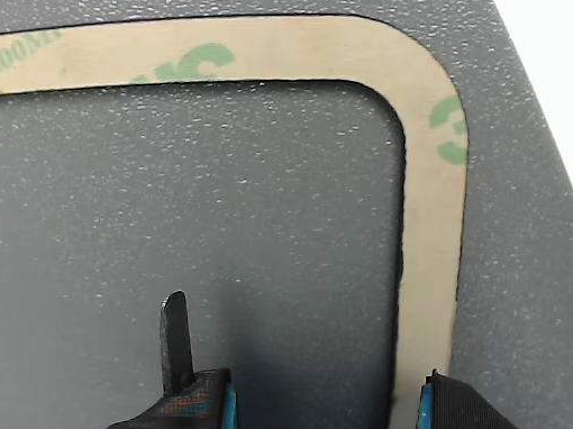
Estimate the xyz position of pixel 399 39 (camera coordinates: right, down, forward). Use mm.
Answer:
(18, -28, 121)

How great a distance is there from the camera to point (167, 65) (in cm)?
12.3

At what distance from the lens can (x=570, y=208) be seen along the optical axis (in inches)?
5.37

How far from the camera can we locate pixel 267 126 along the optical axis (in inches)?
5.20

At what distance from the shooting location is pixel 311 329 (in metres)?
0.144

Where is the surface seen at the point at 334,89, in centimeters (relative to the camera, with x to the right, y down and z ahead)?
(0.8, -2.1, 12.9)

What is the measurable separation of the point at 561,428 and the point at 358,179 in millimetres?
72

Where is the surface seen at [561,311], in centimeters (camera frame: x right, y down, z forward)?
(5.4, 1.9, 14.3)

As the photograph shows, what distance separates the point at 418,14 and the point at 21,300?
91 millimetres

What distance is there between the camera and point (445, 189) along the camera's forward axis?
12.9 centimetres

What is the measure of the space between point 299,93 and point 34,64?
4.6 centimetres

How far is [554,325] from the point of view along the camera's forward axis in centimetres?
14.4

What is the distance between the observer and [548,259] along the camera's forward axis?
0.457ft

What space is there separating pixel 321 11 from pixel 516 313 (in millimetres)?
68

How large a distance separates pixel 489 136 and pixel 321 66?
0.033 m

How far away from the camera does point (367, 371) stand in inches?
5.77

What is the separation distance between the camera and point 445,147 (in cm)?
12.7
